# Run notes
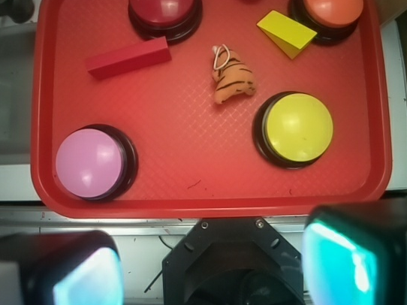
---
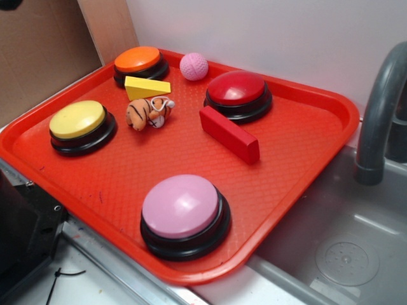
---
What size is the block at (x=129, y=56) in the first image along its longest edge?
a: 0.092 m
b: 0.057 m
a
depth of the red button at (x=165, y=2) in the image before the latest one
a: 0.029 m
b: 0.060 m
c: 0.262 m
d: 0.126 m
c
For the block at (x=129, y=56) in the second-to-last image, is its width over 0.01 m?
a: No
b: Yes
b
